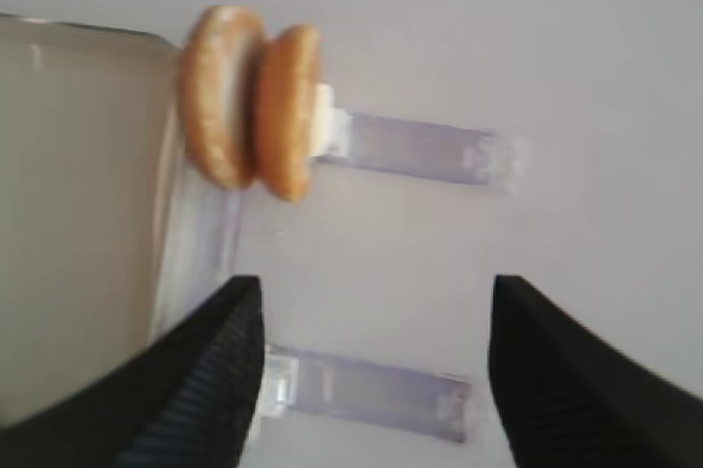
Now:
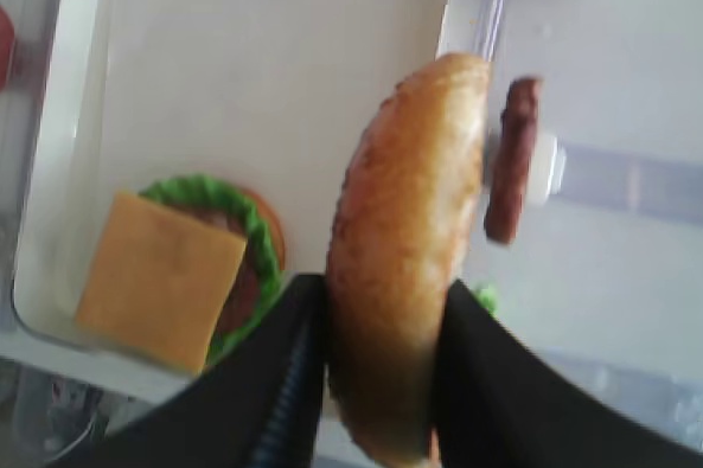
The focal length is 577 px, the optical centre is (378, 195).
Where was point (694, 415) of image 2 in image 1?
out of view
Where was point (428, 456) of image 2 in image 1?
moved
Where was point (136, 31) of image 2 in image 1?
out of view
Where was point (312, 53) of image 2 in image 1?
[34, 253]
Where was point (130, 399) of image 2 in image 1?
out of view
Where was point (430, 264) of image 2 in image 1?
moved
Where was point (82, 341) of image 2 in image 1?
out of view
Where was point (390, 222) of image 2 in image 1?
moved
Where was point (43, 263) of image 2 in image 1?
out of view
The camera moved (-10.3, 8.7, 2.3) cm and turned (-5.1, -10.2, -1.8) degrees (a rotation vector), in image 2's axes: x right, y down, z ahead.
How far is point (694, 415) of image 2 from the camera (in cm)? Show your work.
Match in image 1: out of view, so can't triangulate
Depth by eye ~ 32.4 cm
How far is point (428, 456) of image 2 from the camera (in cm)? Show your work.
Match in image 1: it moved, so can't triangulate
Depth by eye ~ 10.8 cm
